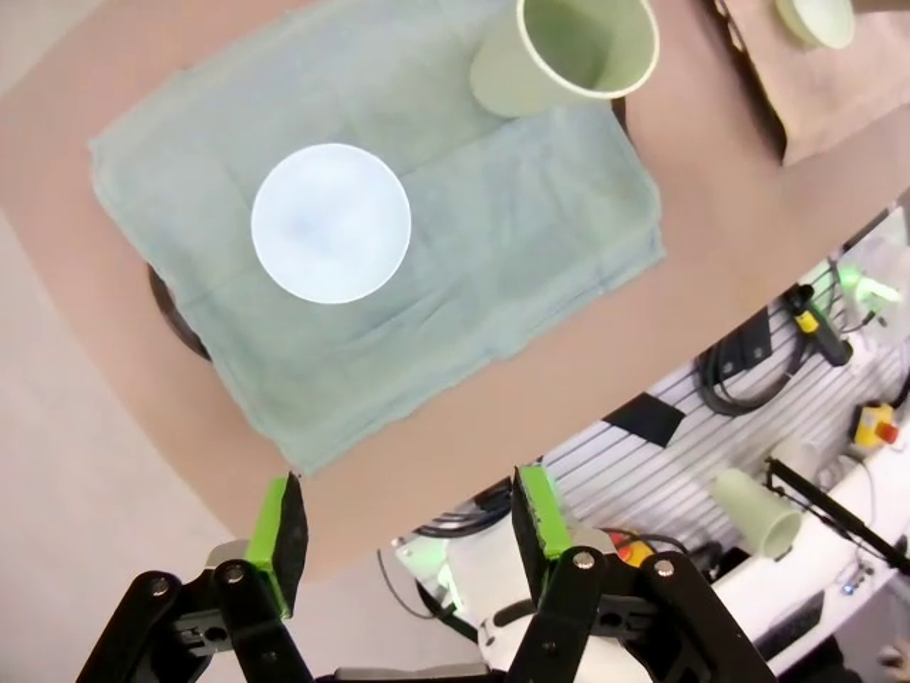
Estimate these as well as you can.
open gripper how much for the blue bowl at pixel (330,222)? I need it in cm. 11.5 centimetres.
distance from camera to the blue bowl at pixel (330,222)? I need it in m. 0.356 metres.
